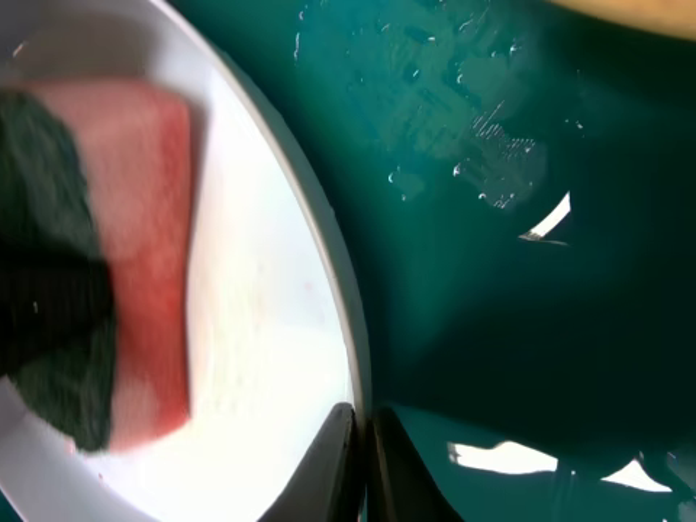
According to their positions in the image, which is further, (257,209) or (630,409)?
(257,209)

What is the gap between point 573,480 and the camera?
90 millimetres

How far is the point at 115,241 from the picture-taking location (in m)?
0.112

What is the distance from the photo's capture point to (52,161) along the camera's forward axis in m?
0.101

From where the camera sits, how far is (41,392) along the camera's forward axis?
126mm

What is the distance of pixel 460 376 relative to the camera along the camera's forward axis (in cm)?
9.7

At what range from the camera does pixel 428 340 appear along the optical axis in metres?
0.099

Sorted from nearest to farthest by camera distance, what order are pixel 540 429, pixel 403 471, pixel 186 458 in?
pixel 403 471 → pixel 540 429 → pixel 186 458

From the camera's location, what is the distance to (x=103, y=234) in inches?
4.34

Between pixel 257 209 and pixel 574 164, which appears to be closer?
pixel 574 164

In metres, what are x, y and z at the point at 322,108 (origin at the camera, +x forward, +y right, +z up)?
(0.099, -0.005, 0.032)

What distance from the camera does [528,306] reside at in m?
0.088

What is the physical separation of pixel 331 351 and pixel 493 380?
36 millimetres

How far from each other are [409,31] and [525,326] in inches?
2.36

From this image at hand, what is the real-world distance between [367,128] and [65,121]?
62 millimetres

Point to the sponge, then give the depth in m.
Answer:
[151, 276], 0.121 m

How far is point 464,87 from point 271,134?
41mm

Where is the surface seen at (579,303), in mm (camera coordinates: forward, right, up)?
(83, 42, -8)
